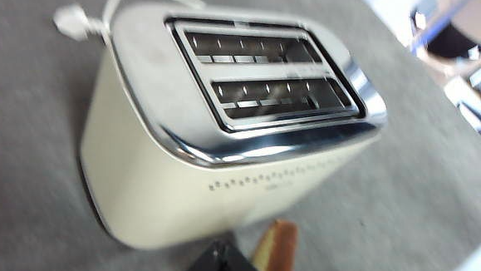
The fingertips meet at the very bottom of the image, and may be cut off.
How much farther forward along the tool axis is the toaster at 166,168 than the fingertips in millimeters? Roughly is fine. Format: JSON
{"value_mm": 129}
gripper axis vs the toaster at 166,168: inside 20 millimeters? Format: JSON
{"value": false}
